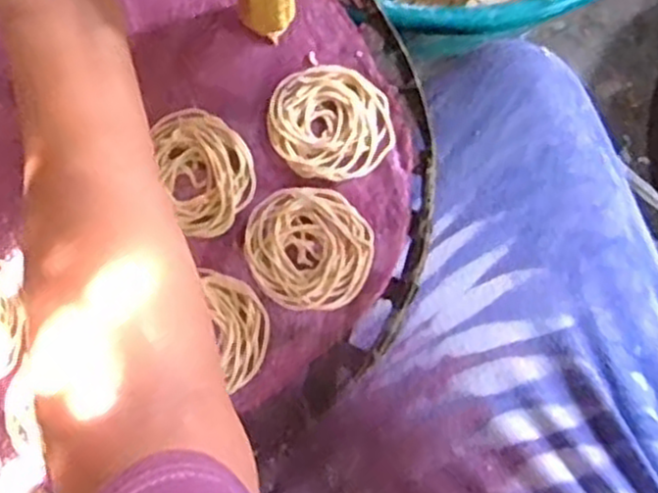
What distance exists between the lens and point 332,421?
483 mm

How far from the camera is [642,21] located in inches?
31.54

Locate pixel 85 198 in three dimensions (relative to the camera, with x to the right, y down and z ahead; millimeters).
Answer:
(-109, -22, 353)

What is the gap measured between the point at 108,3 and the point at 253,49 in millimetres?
112

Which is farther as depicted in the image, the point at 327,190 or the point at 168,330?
the point at 327,190

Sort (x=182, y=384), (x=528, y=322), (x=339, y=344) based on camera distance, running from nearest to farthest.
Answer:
(x=182, y=384), (x=339, y=344), (x=528, y=322)

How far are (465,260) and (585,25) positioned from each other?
1.262 feet

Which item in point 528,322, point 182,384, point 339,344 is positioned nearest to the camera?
point 182,384

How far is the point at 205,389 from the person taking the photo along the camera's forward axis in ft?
1.139

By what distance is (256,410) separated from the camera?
0.438 meters

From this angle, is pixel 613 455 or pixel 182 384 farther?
pixel 613 455

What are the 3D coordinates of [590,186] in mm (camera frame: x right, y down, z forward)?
(176, -40, 535)

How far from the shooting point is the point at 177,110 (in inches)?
18.76

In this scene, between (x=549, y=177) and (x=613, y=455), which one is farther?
(x=549, y=177)

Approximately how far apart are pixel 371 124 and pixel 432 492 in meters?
0.220

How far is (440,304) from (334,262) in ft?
0.281

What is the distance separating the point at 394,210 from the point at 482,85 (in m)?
0.138

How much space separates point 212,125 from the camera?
0.476 m

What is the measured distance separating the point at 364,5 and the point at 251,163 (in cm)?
12.6

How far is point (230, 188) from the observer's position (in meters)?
0.466

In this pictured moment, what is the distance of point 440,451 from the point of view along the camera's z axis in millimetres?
470

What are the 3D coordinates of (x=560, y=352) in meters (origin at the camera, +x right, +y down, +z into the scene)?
(0.143, 0.065, 0.492)

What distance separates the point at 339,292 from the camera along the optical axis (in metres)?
0.458
